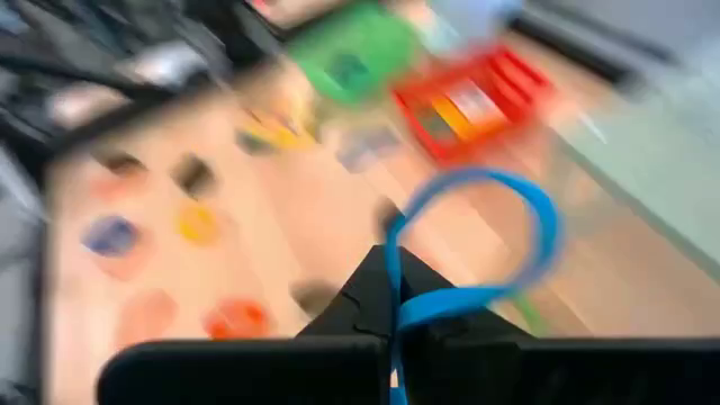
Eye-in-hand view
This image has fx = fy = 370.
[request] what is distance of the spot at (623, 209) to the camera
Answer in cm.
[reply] ~35 cm
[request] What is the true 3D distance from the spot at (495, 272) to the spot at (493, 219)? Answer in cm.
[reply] ~6 cm
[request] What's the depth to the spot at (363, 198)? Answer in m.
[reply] ~0.42 m
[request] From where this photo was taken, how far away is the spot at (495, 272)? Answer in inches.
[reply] ~13 in
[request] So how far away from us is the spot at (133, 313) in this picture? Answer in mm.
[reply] ~395 mm
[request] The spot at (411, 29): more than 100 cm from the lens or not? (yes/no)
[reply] no
